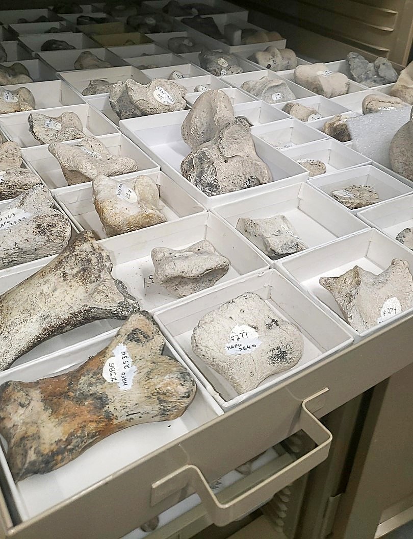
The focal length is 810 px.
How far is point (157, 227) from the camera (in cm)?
54.3
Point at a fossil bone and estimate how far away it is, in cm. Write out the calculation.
Location: (247, 342)
Endpoints: (192, 333), (303, 350)
Size in pixels = √((303 − 192)² + (350 − 333)²) = 112 px
Actual size ≈ 6.3 cm
Distance = focal length × actual size / size in pixels = 810 × 6.3 / 112 = 45.6 cm
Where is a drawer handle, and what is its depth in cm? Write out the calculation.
Location: (261, 488)
Endpoints: (153, 504), (332, 435)
Size in pixels = √((332 − 153)² + (504 − 435)²) = 192 px
Actual size ≈ 9.5 cm
Distance = focal length × actual size / size in pixels = 810 × 9.5 / 192 = 40.1 cm
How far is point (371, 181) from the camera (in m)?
0.650
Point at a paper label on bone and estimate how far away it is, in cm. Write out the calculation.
Location: (119, 368)
Endpoints: (118, 344), (122, 390)
Size in pixels = √((122 − 118)² + (390 − 344)²) = 46 px
Actual size ≈ 2.5 cm
Distance = focal length × actual size / size in pixels = 810 × 2.5 / 46 = 44.0 cm
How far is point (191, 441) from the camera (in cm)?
39.0
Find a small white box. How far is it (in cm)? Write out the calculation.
Location: (282, 308)
Endpoints: (165, 336), (340, 324)
Size in pixels = √((340 − 165)² + (336 − 324)²) = 175 px
Actual size ≈ 10.5 cm
Distance = focal length × actual size / size in pixels = 810 × 10.5 / 175 = 48.6 cm
